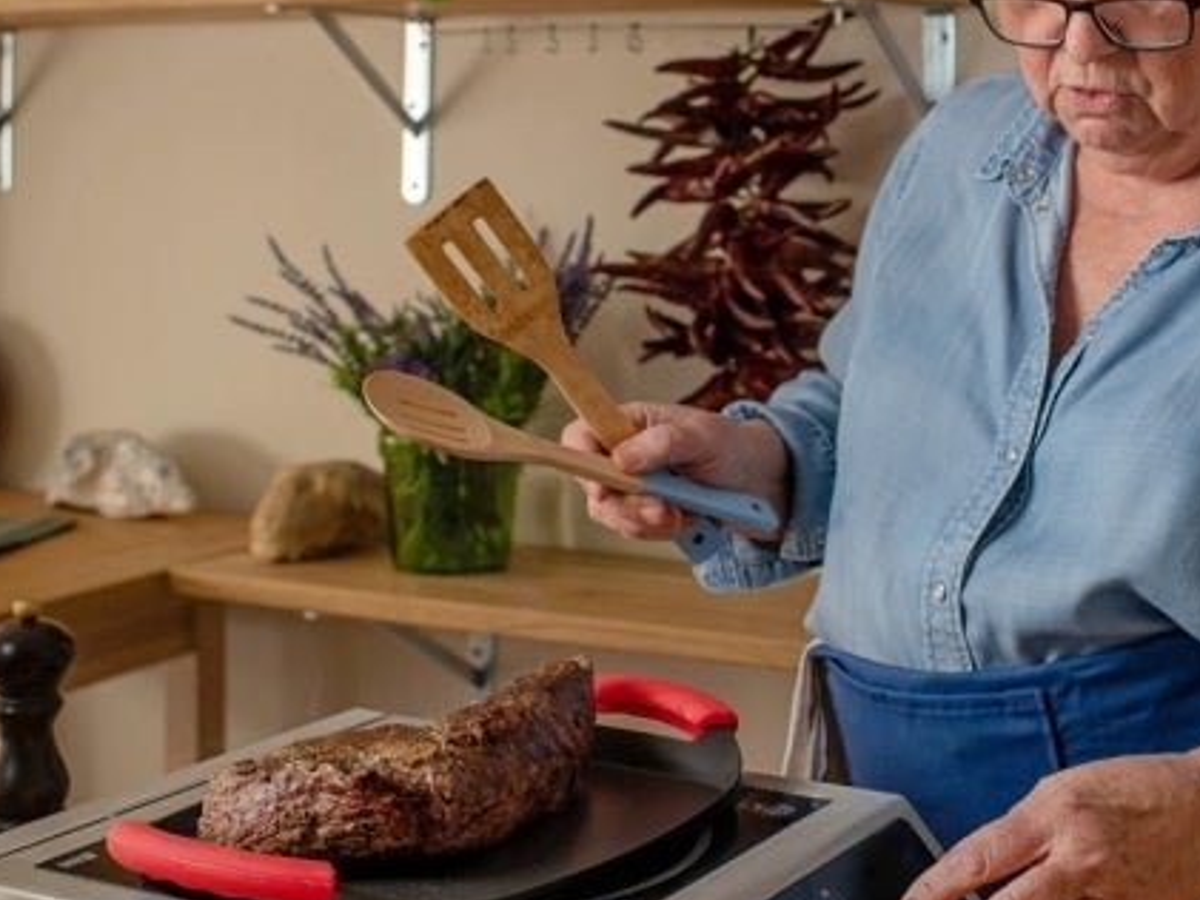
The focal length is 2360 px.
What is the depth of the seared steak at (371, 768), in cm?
95.5
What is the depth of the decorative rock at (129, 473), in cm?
275.2
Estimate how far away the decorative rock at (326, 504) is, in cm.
250.0
